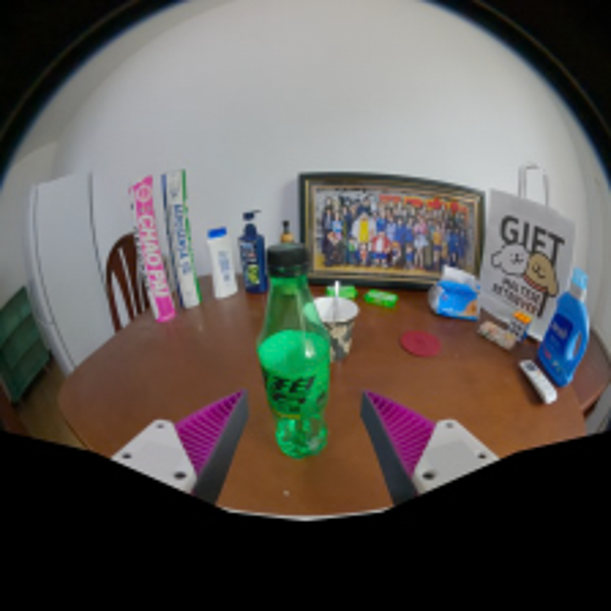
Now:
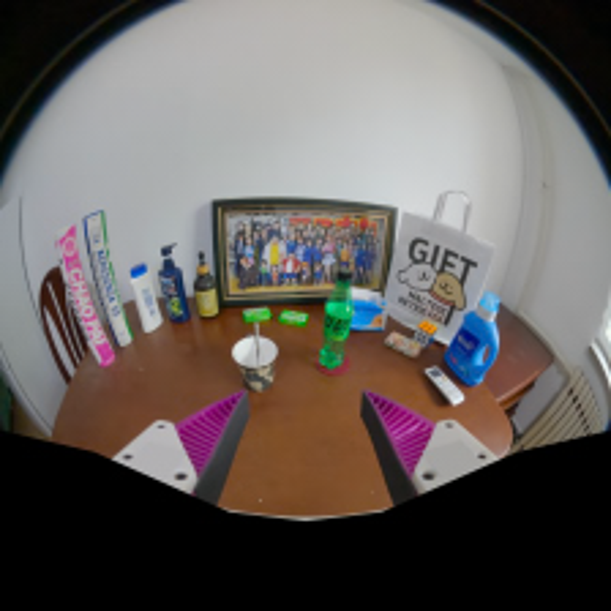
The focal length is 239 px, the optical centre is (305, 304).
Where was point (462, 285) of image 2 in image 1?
[553, 267]
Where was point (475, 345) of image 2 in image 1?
[569, 332]
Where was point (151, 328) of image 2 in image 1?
[223, 295]
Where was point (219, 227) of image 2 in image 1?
[306, 201]
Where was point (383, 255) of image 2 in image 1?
[475, 242]
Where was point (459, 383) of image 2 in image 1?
[551, 380]
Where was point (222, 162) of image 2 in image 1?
[307, 140]
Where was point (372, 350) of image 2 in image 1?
[465, 338]
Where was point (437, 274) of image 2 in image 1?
[530, 255]
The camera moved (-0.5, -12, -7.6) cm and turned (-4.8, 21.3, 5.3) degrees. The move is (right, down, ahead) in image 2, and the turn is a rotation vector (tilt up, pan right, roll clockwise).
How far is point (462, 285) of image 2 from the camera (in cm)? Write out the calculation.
Same point in image 1: (553, 267)
Lens distortion: too large to triangulate
Estimated depth ≈ 57.3 cm
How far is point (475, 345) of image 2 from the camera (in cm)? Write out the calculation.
Same point in image 1: (569, 332)
Lens distortion: too large to triangulate
Estimated depth ≈ 49.0 cm
